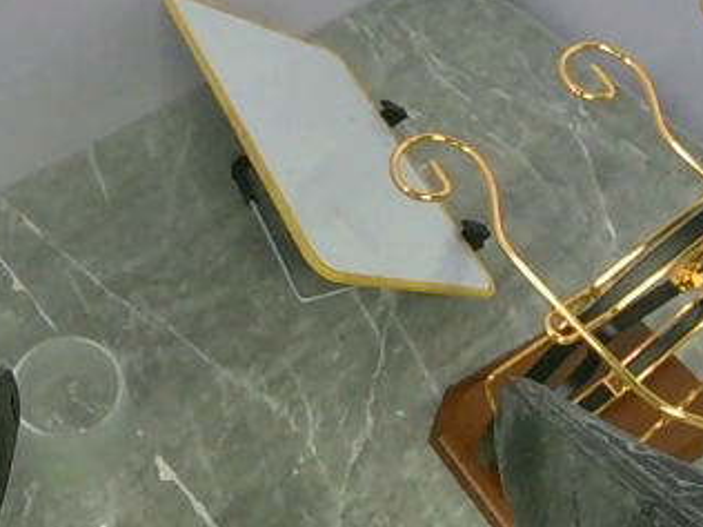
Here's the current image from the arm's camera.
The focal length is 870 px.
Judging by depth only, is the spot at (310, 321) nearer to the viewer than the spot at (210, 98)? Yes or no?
yes
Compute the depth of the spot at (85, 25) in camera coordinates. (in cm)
65.5
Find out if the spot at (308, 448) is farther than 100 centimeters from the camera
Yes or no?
no
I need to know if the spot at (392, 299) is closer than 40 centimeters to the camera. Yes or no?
no
